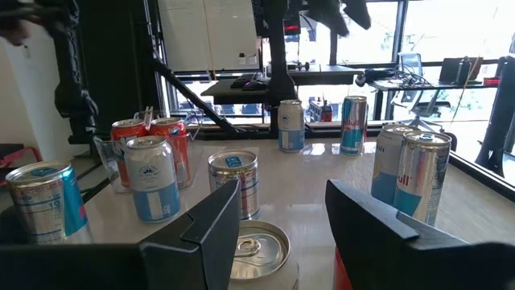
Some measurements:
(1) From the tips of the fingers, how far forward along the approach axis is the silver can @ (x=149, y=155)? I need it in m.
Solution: 0.234 m.
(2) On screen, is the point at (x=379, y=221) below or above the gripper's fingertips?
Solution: Below.
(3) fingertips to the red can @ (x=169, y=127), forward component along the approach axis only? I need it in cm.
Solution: 33.1 cm.
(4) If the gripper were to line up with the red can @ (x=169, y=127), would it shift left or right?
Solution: Left.
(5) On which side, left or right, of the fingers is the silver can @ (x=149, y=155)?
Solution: Left.
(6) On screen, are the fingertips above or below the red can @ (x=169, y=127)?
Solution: Below.
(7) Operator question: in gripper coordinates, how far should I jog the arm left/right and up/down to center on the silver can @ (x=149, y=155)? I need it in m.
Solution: 0.166 m to the left, 0.082 m down.
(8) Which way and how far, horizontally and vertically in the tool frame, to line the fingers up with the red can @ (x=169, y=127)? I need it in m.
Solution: 0.170 m to the left, 0.070 m down.
